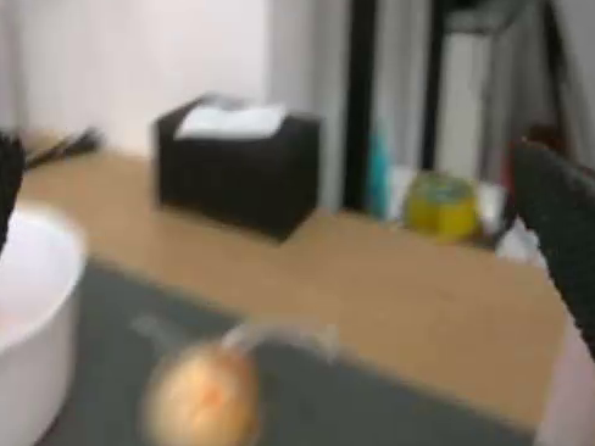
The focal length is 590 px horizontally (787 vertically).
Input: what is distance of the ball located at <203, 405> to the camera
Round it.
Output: 44 centimetres
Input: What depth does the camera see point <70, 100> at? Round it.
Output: 103 centimetres
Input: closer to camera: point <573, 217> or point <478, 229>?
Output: Point <573, 217>
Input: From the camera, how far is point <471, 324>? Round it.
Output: 63 centimetres
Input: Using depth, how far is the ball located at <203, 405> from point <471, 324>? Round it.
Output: 31 centimetres
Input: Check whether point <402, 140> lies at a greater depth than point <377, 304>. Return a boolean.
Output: True
